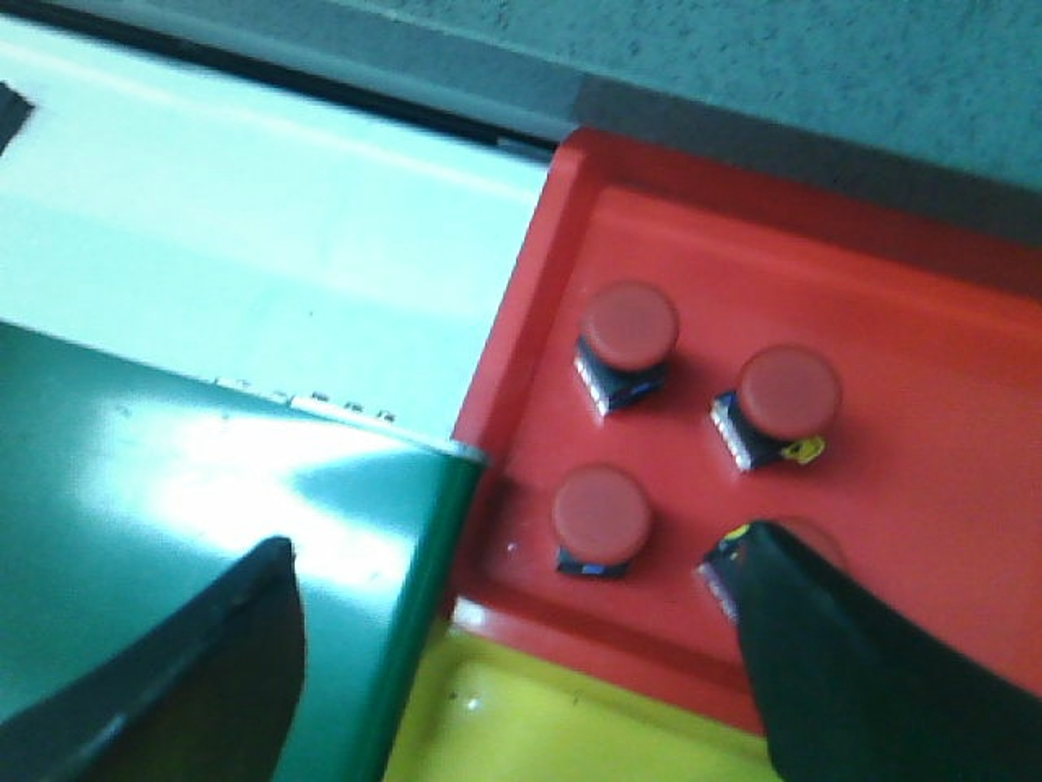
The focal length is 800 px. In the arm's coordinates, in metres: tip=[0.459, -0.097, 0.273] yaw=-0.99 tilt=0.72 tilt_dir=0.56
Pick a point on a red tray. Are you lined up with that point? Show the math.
Red tray: pixel (910, 326)
Going straight down, the gripper lands at: (524, 644)
Error right in the picture ≈ 0.188 m
Error up in the picture ≈ 0.142 m
Picture right, in the arm's axes = (cos(yaw), sin(yaw)) = (cos(-0.99), sin(-0.99)) = (0.549, -0.836)
Picture up, in the arm's axes = (-sin(yaw), cos(yaw)) = (0.836, 0.549)
Move = error right · picture right + error up · picture up = 0.188 · (0.549, -0.836) + 0.142 · (0.836, 0.549) = (0.222, -0.079) m
New position = tip + move = (0.459, -0.097) + (0.222, -0.079) = (0.681, -0.176) m
Length of the move = √(0.222² + (-0.079)²) = 0.236 m
Lined up (within 0.02 m)? 0.236 ≥ 0.02, so no
